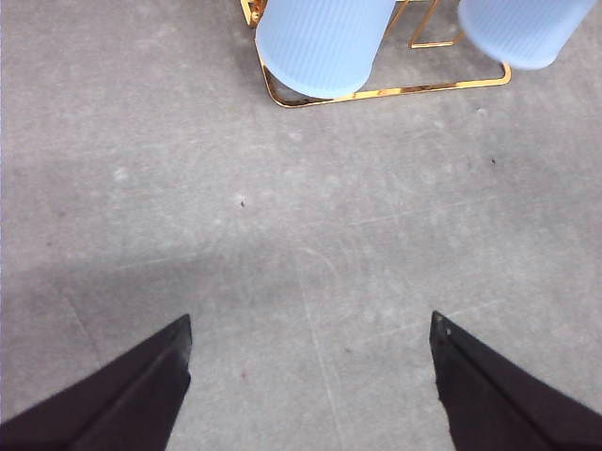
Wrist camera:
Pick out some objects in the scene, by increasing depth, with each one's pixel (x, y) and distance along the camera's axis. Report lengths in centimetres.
- light blue cup: [322, 49], 26.2 cm
- light blue cup: [522, 34], 30.0 cm

